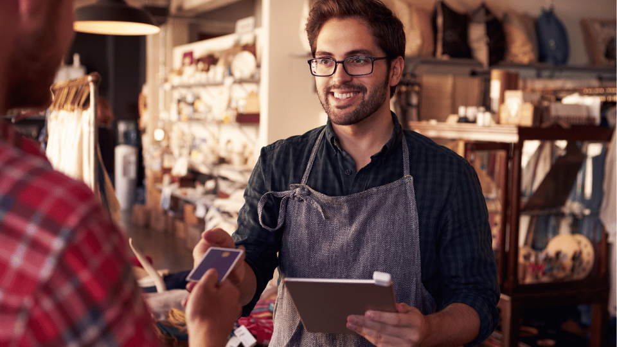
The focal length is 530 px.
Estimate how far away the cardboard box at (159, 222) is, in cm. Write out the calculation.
Edges: (159, 211), (160, 232)
True span ≈ 30.2 cm
Span in the image = sqrt((160 - 159)^2 + (232 - 211)^2) = 21 px
Distance from the camera = focal length * true span / span in the image = 530 * 30.2 / 21 = 762.2 cm
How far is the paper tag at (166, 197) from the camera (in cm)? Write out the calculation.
Edges: (168, 185), (165, 210)
True span ≈ 31.1 cm
Span in the image = sqrt((168 - 165)^2 + (210 - 185)^2) = 25 px
Distance from the camera = focal length * true span / span in the image = 530 * 31.1 / 25 = 659.3 cm
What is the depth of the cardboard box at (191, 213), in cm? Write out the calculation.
Edges: (192, 204), (192, 225)
True span ≈ 27.1 cm
Span in the image = 225 - 204 = 21 px
Distance from the camera = focal length * true span / span in the image = 530 * 27.1 / 21 = 684.0 cm
